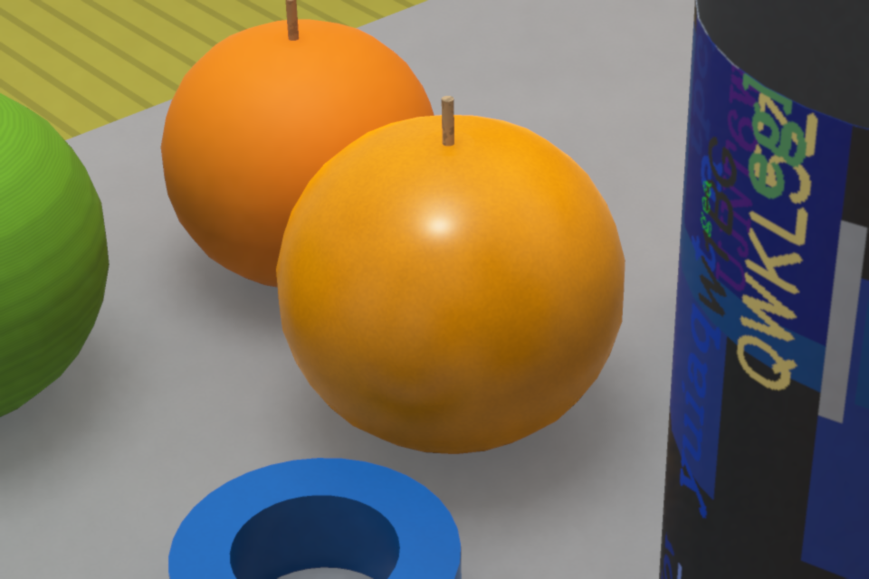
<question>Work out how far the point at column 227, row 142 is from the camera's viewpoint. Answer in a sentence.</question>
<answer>The distance from the camera to the point at column 227, row 142 comes out to 42.5 cm.</answer>
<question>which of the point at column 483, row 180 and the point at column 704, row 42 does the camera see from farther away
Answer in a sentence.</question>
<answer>Of the point at column 483, row 180 and the point at column 704, row 42, the one sitting further away is the point at column 483, row 180.</answer>
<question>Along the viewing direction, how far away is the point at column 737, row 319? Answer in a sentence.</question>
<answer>The distance from the camera to the point at column 737, row 319 is 24.8 cm.</answer>
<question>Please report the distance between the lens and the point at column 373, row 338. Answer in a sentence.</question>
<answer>The distance from the camera to the point at column 373, row 338 is 37.0 cm.</answer>
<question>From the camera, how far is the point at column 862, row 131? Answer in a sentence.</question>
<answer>In this image, the depth of the point at column 862, row 131 is roughly 21.8 cm.</answer>
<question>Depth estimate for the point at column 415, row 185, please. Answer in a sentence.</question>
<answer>The camera sees the point at column 415, row 185 at a depth of 37.2 cm.</answer>
